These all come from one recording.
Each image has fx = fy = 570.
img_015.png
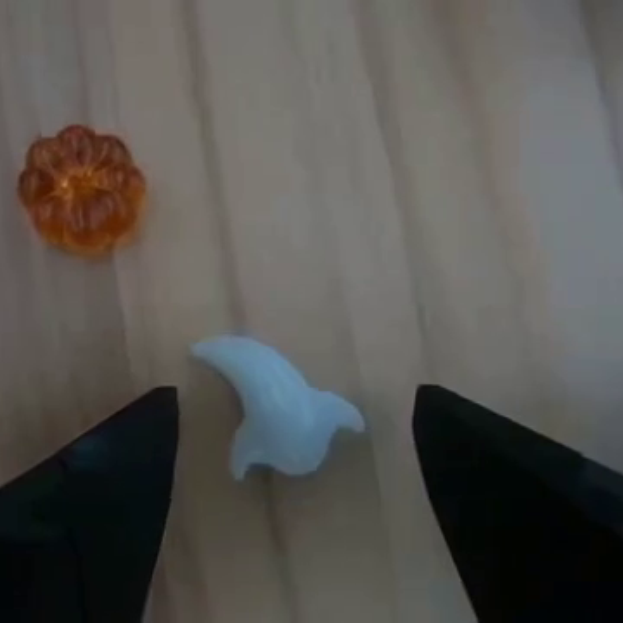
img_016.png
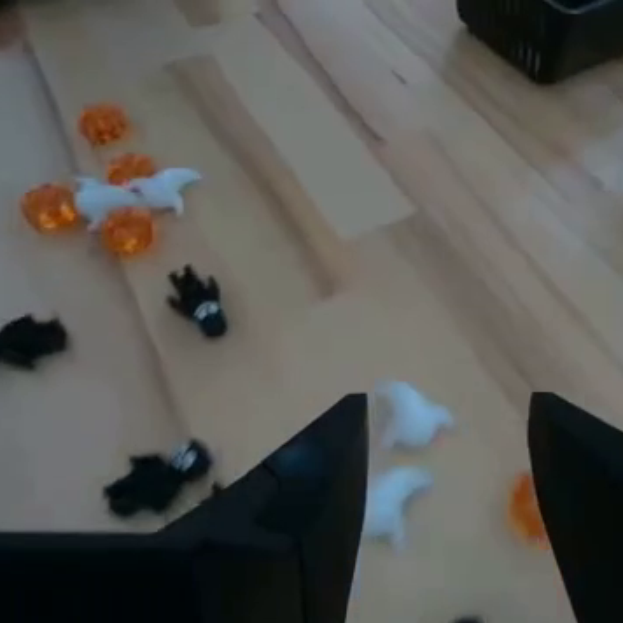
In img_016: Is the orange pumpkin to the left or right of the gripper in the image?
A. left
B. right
A. left
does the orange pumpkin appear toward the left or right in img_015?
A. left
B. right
A. left
